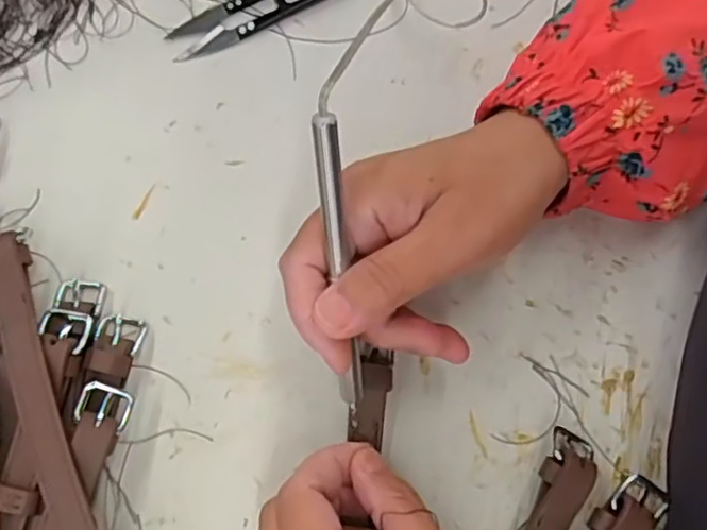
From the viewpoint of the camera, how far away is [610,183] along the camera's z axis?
28.8 cm

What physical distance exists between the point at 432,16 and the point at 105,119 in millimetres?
176

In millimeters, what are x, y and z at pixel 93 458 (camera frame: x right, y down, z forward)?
(-109, 81, 280)

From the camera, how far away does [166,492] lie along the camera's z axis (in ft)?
0.973

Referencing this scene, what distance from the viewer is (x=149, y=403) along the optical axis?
1.005 ft

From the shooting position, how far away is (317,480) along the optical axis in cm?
25.7

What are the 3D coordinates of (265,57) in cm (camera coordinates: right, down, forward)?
(-4.7, -11.0, 35.5)

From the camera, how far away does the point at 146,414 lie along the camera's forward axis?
30.5cm

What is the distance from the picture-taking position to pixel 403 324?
0.886ft

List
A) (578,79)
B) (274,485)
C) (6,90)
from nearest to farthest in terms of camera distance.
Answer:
(578,79) < (274,485) < (6,90)

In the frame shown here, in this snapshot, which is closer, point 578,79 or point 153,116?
point 578,79

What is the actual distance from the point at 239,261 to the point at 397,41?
0.142m

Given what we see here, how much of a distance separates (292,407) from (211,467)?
44 mm

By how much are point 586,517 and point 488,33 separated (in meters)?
0.245

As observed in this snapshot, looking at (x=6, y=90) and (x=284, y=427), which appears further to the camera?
(x=6, y=90)

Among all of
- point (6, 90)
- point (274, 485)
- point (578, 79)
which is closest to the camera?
point (578, 79)

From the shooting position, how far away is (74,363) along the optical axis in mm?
289

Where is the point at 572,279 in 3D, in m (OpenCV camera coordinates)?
(0.105, 0.007, 0.327)

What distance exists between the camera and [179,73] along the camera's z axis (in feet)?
1.145

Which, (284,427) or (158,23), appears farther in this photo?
(158,23)

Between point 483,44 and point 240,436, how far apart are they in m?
0.236

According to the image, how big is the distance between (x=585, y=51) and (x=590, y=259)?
104 mm

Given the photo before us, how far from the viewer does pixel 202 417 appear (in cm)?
30.5
